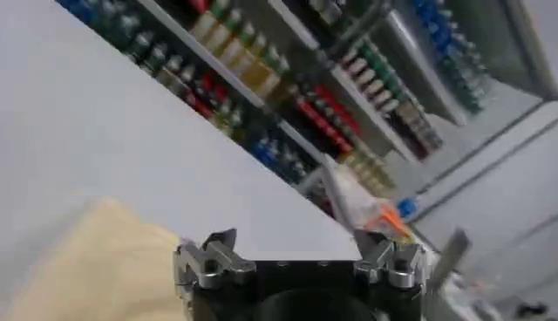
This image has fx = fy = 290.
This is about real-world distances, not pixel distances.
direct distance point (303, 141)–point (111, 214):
1.25 m.
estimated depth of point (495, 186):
2.91 m.
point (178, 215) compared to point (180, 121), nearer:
Point (178, 215).
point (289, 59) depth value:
1.46 m.
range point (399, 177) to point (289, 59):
1.03 m.
